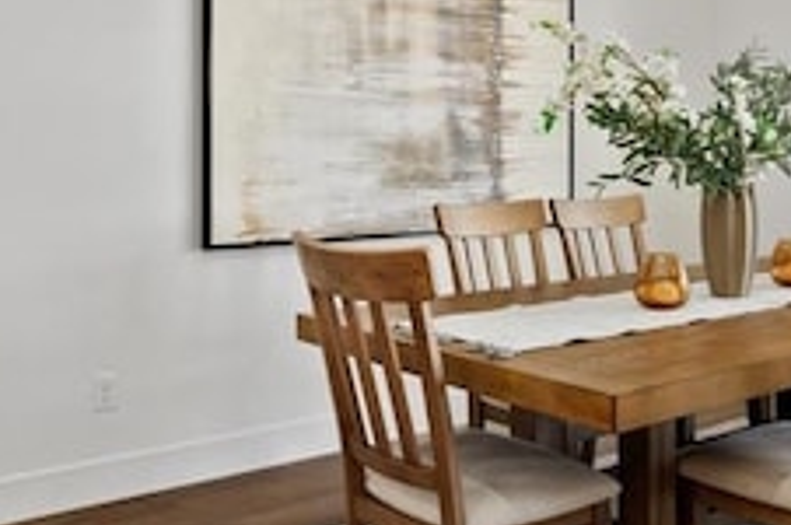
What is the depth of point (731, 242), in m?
2.754
